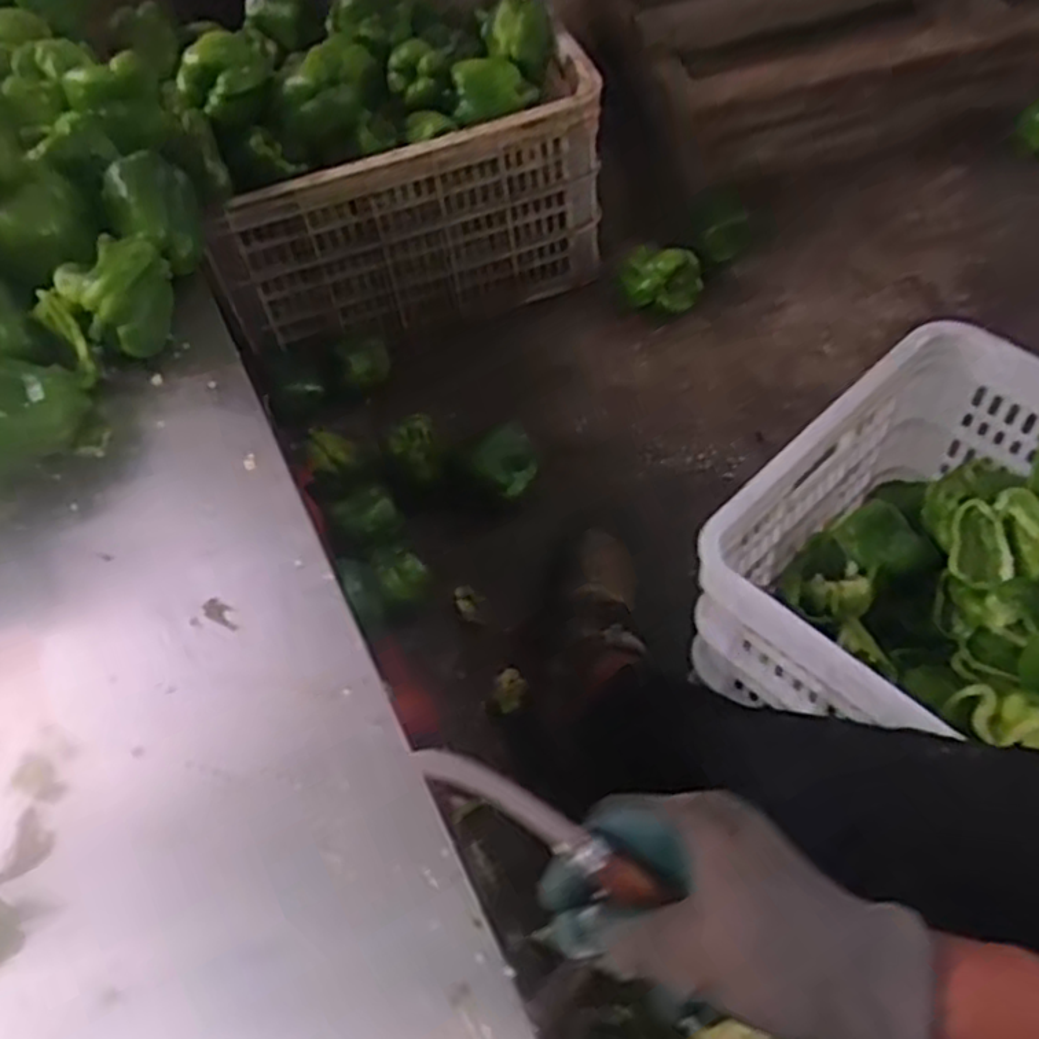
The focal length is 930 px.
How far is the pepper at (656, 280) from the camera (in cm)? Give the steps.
Edges: (619, 280), (703, 281)
Physical span ≈ 11.3 cm
Span in pixels = √((703 - 619)² + (281 - 280)²) = 84 px
Depth = focal length · physical span / span in pixels = 930 · 11.3 / 84 = 125.1 cm
